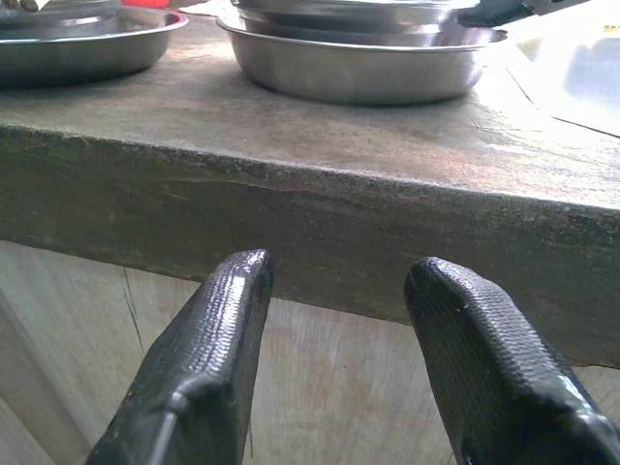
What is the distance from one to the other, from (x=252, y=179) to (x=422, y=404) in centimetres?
19.9

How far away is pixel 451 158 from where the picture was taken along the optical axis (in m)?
0.169

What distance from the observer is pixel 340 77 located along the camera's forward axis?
0.209 m

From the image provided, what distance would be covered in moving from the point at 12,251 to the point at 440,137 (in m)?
0.291

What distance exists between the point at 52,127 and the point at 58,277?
0.462 ft

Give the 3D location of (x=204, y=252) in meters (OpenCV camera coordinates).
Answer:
(-0.055, 0.010, 0.194)

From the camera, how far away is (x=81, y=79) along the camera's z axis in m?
0.235

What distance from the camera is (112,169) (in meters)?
0.179

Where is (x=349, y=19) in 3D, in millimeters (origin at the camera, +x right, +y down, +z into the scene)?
(16, -106, 197)

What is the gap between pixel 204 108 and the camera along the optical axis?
8.26 inches

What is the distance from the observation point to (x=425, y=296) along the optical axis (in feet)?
0.289

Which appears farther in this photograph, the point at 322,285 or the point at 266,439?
the point at 266,439

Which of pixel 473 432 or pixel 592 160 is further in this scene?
pixel 592 160

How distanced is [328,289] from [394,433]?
0.174 metres

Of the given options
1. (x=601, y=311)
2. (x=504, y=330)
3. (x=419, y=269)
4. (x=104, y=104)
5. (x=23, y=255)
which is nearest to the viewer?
(x=504, y=330)

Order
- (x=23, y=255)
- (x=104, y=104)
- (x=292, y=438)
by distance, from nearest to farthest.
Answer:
(x=104, y=104), (x=23, y=255), (x=292, y=438)

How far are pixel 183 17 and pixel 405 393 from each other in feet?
1.023

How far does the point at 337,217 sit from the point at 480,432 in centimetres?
10.9

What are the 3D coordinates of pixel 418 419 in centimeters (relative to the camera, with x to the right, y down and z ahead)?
(7.2, 13.3, 28.0)

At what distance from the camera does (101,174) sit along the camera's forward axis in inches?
7.20

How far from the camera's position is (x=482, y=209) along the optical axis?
148 millimetres

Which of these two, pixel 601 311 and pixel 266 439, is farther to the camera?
pixel 266 439

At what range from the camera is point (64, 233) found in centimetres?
21.4
